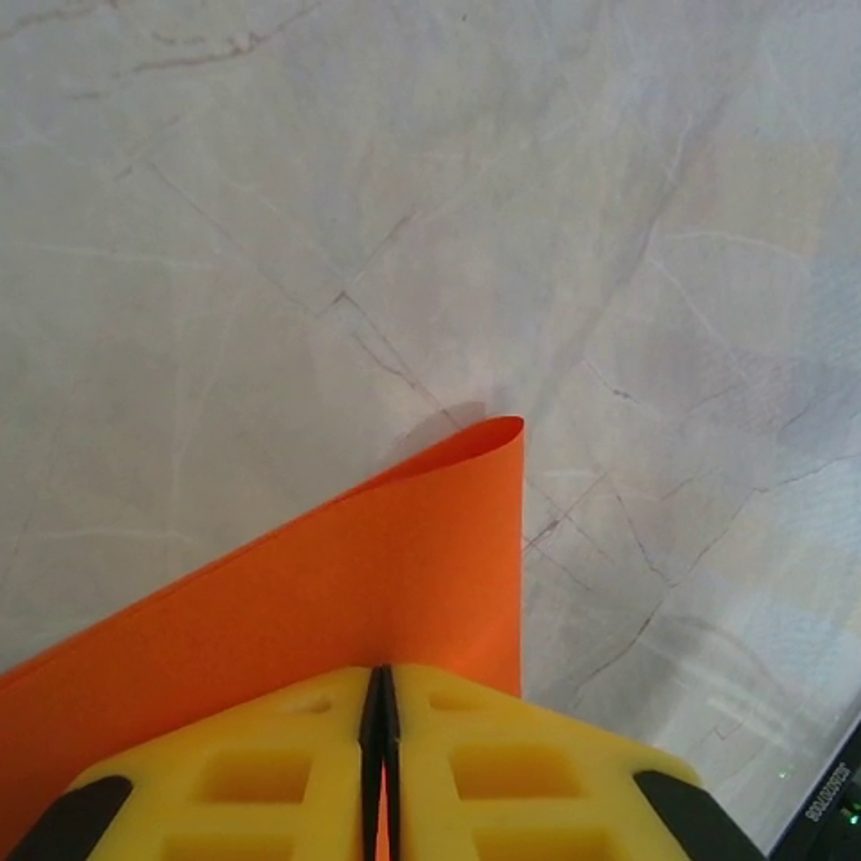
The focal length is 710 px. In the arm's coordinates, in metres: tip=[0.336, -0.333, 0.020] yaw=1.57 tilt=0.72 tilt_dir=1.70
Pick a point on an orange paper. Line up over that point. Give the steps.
Orange paper: pixel (395, 573)
Going straight down, the gripper lands at: (372, 695)
Offset right in the picture: about 0.004 m
Offset up in the picture: about 0.018 m
Picture right, in the arm's axes = (cos(yaw), sin(yaw)) = (cos(1.57), sin(1.57)) = (0.001, 1.000)
Picture up, in the arm's axes = (-sin(yaw), cos(yaw)) = (-1.000, 0.001)
Move = offset right * picture right + offset up * picture up = 0.004 * (0.001, 1.000) + 0.018 * (-1.000, 0.001) = (-0.018, 0.004) m
New position = tip + move = (0.336, -0.333) + (-0.018, 0.004) = (0.318, -0.329) m
Distance to move = sqrt((-0.018)^2 + 0.004^2) = 0.018 m
Lined up before moving (within 0.02 m)? 0.018 < 0.02, so yes
